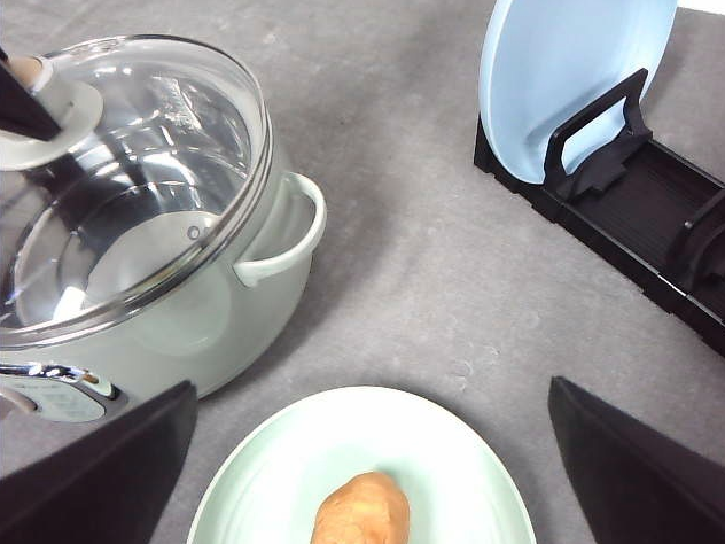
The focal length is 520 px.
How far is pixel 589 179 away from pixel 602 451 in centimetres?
36.9

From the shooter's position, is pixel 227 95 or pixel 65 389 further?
pixel 227 95

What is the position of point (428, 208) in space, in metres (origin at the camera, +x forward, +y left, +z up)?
(0.445, -0.057, 0.055)

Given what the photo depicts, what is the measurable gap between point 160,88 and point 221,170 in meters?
0.070

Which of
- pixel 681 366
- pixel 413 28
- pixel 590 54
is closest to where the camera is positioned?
pixel 681 366

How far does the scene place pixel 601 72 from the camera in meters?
0.419

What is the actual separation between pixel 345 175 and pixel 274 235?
0.600 ft

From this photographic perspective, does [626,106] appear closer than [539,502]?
No

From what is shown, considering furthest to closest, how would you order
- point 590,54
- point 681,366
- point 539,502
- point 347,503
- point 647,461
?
point 590,54, point 681,366, point 539,502, point 347,503, point 647,461

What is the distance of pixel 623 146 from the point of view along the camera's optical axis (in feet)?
1.413

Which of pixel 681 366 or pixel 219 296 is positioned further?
pixel 681 366

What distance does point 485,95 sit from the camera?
1.119 feet

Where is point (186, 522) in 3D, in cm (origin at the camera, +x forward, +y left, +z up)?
(33.6, 11.2, -16.0)

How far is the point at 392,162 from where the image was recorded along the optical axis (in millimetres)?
476

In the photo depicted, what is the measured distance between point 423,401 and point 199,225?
229 millimetres

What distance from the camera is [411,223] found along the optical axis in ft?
1.440

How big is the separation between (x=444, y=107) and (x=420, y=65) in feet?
0.219

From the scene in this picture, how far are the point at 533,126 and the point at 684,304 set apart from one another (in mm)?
171

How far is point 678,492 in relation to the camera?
0.077 m

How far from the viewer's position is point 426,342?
38.2 centimetres

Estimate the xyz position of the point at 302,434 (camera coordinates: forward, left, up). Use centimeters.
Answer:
(34.4, 4.0, -10.7)

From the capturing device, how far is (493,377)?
363 millimetres

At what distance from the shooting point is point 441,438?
0.332 metres
